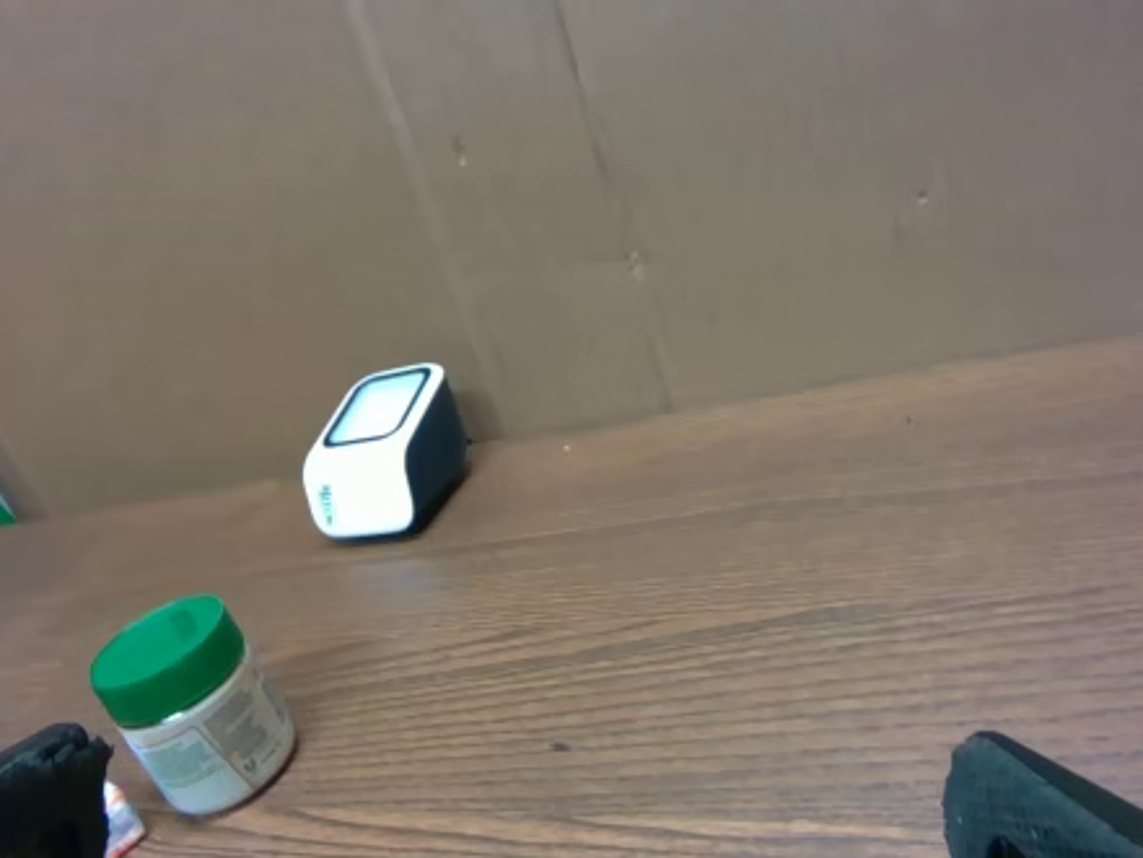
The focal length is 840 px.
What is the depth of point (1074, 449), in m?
0.435
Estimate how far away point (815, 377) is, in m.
0.603
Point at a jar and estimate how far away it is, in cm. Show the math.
Position in the image: (195, 703)
Edge pixels: (140, 618), (252, 795)
Apparent size = sqrt((252 - 140)^2 + (795 - 618)^2) = 209 px
Physical size ≈ 10.1 cm
Distance from the camera = focal length * physical size / apparent size = 840 * 10.1 / 209 = 40.6 cm
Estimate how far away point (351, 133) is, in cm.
63.0
